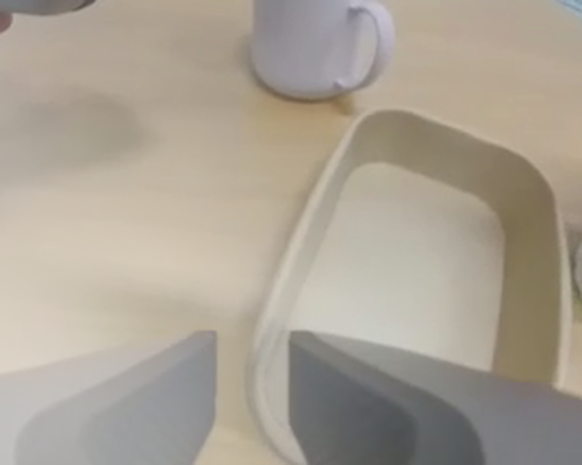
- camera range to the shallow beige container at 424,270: 17 cm
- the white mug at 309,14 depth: 18 cm
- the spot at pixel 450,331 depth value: 16 cm
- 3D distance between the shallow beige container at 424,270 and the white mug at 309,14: 16 cm
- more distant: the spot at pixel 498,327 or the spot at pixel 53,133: The spot at pixel 53,133
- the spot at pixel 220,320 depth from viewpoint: 16 cm
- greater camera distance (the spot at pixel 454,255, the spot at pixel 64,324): The spot at pixel 454,255
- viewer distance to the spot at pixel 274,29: 19 cm
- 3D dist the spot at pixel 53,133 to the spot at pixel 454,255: 28 cm
